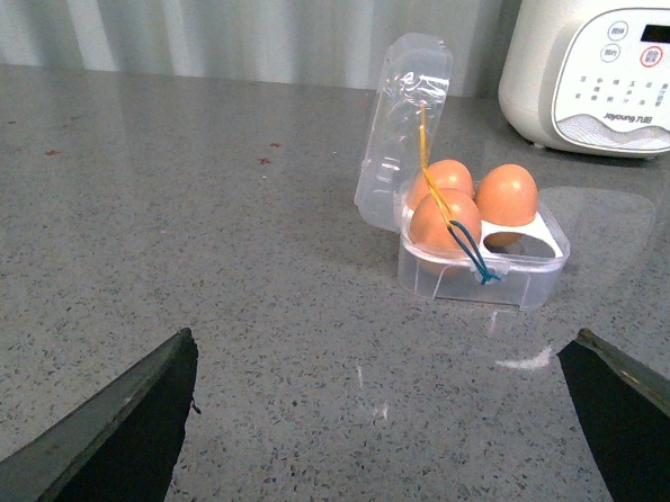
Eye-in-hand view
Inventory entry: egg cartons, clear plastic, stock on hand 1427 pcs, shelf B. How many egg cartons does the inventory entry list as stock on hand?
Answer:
1427 pcs
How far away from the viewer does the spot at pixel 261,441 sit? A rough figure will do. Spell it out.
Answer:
seven inches
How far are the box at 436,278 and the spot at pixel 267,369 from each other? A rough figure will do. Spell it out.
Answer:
four inches
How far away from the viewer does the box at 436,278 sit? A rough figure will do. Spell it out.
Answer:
ten inches
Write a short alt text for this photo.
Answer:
An open clear plastic carton holding brown eggs sits on a speckled grey surface near a white appliance.
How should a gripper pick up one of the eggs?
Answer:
It should grip the egg gently and lift it slowly, because the shell can crack easily.
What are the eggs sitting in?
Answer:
The eggs are sitting in an open clear plastic carton.
